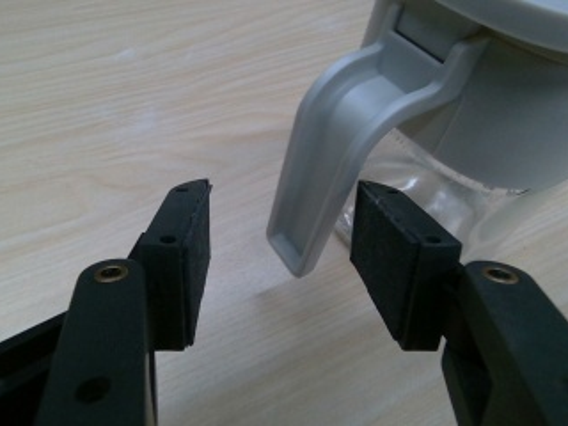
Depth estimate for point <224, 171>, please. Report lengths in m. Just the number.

0.194

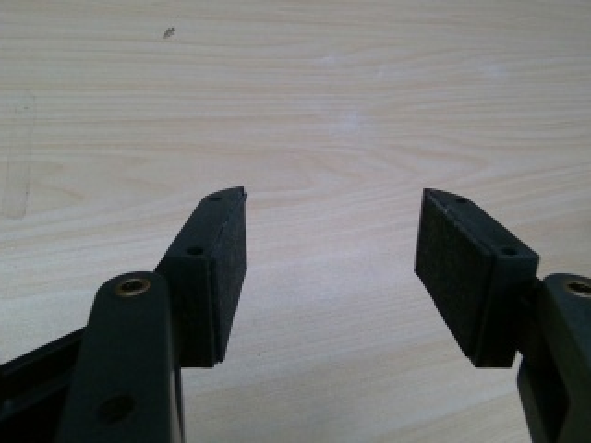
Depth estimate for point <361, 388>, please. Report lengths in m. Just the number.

0.163

